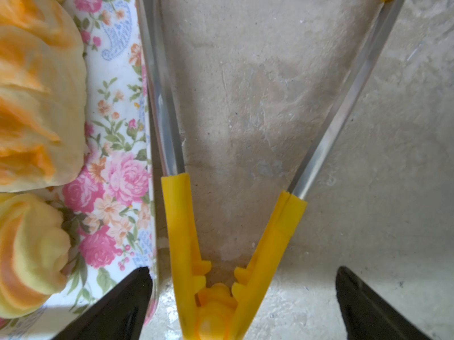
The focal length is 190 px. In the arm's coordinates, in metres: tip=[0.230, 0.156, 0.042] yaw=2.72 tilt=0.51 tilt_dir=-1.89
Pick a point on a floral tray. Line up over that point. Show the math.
Floral tray: pixel (105, 203)
Spot straight below the gripper: (243, 251)
Offset right in the image ≈ -0.095 m
Offset up in the image ≈ 0.030 m
Image right, in the arm's axes = (cos(yaw), sin(yaw)) = (cos(2.72), sin(2.72)) = (-0.912, 0.409)
Image up, in the arm's axes = (-sin(yaw), cos(yaw)) = (-0.409, -0.912)
Move = offset right × image right + offset up × image up = -0.095 × (-0.912, 0.409) + 0.030 × (-0.409, -0.912) = (0.074, -0.066) m
New position = tip + move = (0.230, 0.156) + (0.074, -0.066) = (0.304, 0.090) m
Length of the move = √(0.074² + (-0.066)²) = 0.099 m
Lined up before moving (within 0.02 m)? 0.099 ≥ 0.02, so no
